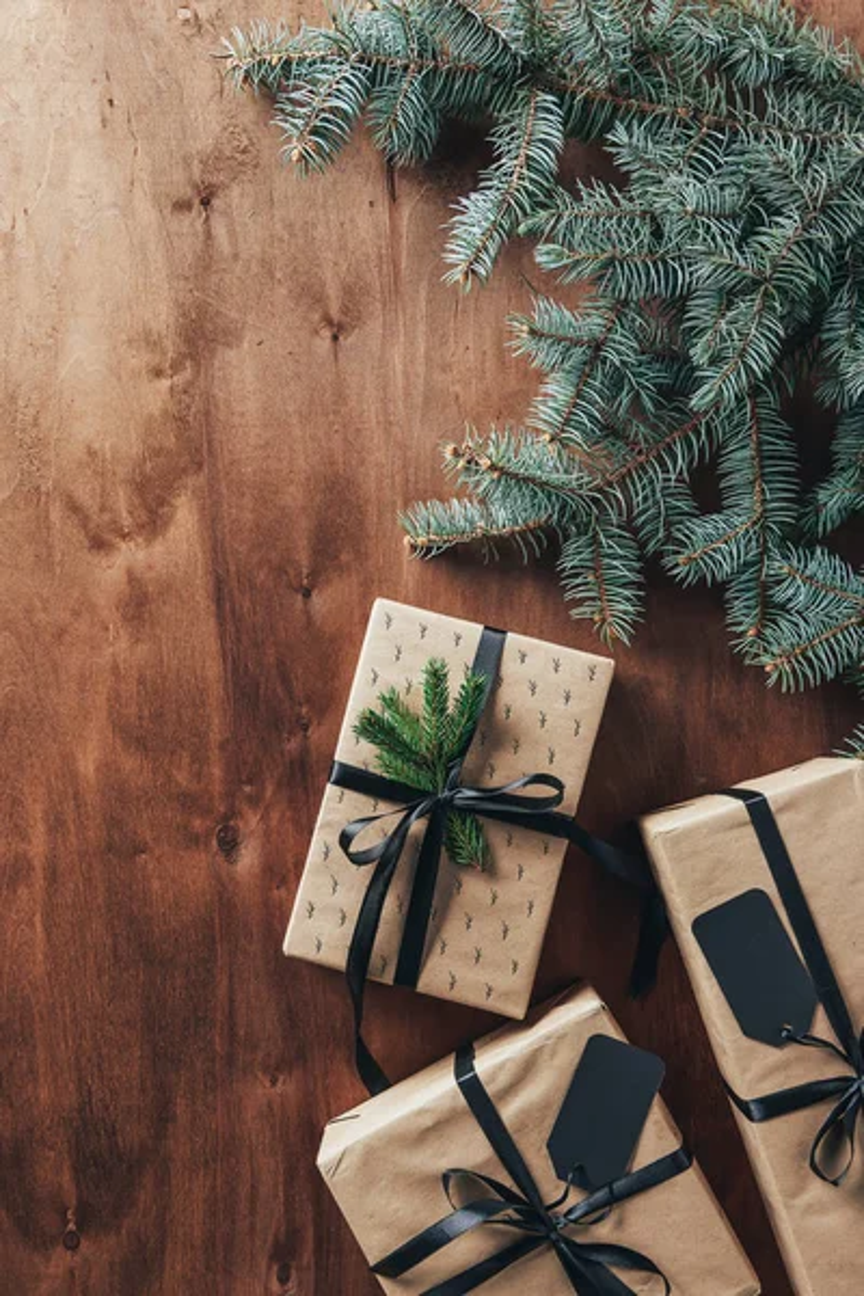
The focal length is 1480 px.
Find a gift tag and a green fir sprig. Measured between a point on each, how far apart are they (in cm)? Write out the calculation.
Gift tag: pixel (603, 1113), depth ≈ 82.1 cm
Green fir sprig: pixel (430, 746), depth ≈ 81.5 cm
Gap across the image ≈ 22.5 cm
Depth gap = 82.1 − 81.5 = 0.6 cm
Total distance = √(gap across the image² + depth gap²) = √(22.5² + 0.6²) = 22.5 cm
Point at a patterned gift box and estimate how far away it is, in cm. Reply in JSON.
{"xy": [497, 754], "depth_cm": 84.0}
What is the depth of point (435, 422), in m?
0.902
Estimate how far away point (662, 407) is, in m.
0.846
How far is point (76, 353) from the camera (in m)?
0.898
